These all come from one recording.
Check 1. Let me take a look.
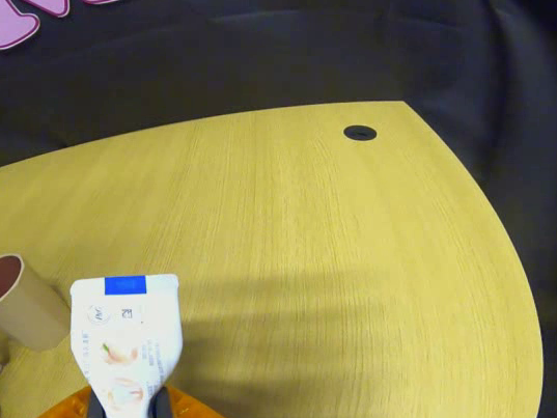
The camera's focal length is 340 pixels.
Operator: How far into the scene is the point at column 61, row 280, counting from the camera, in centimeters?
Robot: The point at column 61, row 280 sits about 33.1 cm away.
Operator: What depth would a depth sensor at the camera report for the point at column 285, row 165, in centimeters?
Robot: The depth is 47.9 cm.
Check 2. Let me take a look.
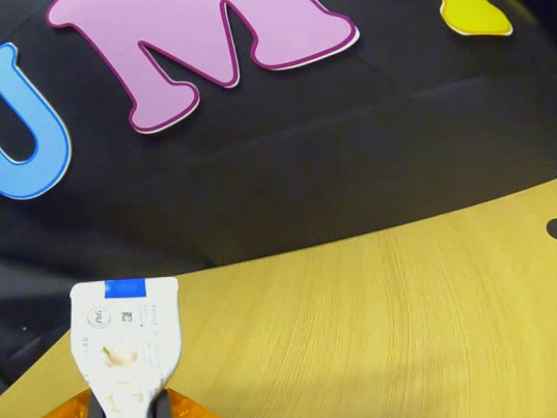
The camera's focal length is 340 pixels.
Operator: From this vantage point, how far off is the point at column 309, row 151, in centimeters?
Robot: Depth: 49.0 cm.
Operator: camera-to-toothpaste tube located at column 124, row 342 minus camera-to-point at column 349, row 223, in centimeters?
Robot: Roughly -45.2 cm.
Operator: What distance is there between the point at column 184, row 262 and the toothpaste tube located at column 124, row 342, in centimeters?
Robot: I get 55.3 cm.
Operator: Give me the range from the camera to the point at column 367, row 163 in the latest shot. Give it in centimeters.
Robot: 49.2 cm.
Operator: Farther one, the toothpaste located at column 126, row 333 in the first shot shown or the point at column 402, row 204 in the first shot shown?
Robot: I'd go with the point at column 402, row 204 in the first shot shown.
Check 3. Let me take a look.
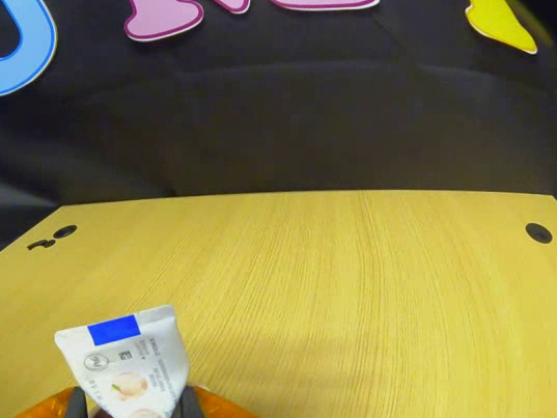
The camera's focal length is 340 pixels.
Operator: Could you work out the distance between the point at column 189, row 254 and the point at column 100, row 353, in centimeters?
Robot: Roughly 32.7 cm in a straight line.
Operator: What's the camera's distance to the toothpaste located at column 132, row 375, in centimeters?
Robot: I'd estimate 10.1 cm.
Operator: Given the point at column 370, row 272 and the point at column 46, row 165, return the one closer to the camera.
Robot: The point at column 370, row 272 sits closer.
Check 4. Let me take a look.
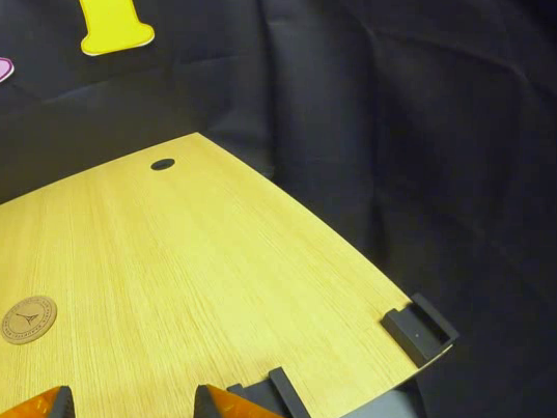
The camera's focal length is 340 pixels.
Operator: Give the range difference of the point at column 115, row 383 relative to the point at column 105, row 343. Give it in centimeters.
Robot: Close to -4.0 cm.
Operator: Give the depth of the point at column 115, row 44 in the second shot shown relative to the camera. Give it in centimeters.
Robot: It's about 39.8 cm away.
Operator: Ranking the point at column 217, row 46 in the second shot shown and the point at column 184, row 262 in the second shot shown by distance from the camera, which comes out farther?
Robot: The point at column 184, row 262 in the second shot shown.
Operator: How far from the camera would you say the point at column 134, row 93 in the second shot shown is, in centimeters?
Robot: It's about 44.6 cm away.
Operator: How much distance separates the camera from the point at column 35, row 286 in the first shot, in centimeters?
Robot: It's 24.0 cm away.
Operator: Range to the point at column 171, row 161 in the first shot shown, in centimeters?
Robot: Somewhere near 53.3 cm.
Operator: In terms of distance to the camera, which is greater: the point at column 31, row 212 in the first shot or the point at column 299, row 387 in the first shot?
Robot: The point at column 31, row 212 in the first shot lies farther out.
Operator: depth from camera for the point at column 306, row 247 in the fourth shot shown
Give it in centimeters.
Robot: Its depth is about 42.0 cm.
